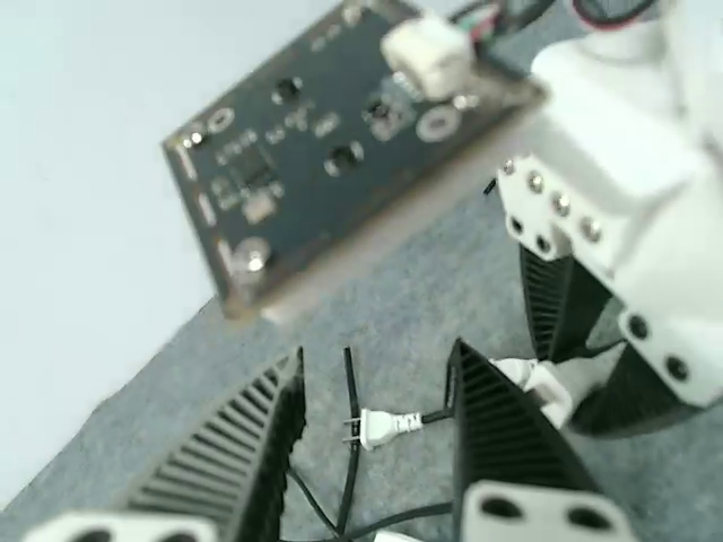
<question>For this image, determine the depth of the loose plug near (x=386, y=425).
[A] 12.3 inches
[B] 25.5 inches
[C] 17.7 inches</question>
<answer>A</answer>
<question>Let me know how far beyond the point at (x=388, y=215) the point at (x=375, y=404) sits along the viewing direction.
[A] 14.4 inches
[B] 10.2 inches
[C] 20.4 inches</question>
<answer>B</answer>
<question>I need to know: is the point at (x=408, y=143) over 5 inches from the camera?
[A] No
[B] Yes</question>
<answer>A</answer>
<question>Report the depth value at the point at (x=584, y=481).
[A] 5.6 inches
[B] 3.1 inches
[C] 1.7 inches
[D] 1.0 inches</question>
<answer>B</answer>
<question>What distance separates the point at (x=714, y=487) from the loose plug near (x=386, y=425)?
[A] 3.0 inches
[B] 6.5 inches</question>
<answer>B</answer>
<question>Depth of the point at (x=714, y=487) from the viewer?
[A] 17.2 inches
[B] 8.4 inches</question>
<answer>B</answer>
<question>The point at (x=511, y=191) is how far from the camera?
[A] 24.1 inches
[B] 11.2 inches
[C] 5.2 inches</question>
<answer>C</answer>
<question>Could you work out the distance between the point at (x=408, y=143) and the point at (x=511, y=191)?
[A] 0.9 inches
[B] 2.6 inches
[C] 1.6 inches</question>
<answer>B</answer>
